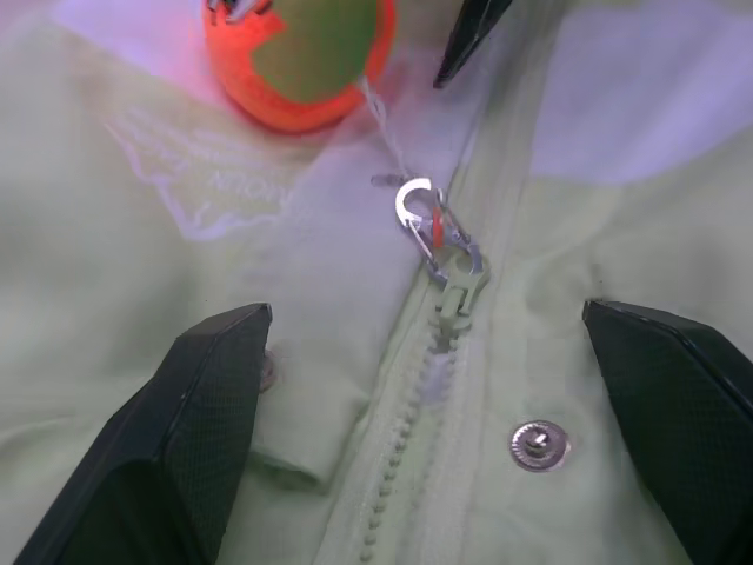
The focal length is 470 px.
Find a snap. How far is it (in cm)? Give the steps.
Pixel: (540, 443)
Edge pixels: (510, 446), (568, 446)
Span in pixels = 568 - 510 = 58 px
Physical span ≈ 1.1 cm
Depth = focal length * physical span / span in pixels = 470 * 1.1 / 58 = 8.9 cm
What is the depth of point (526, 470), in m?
0.088
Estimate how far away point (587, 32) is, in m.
0.138
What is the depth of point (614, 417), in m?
0.091
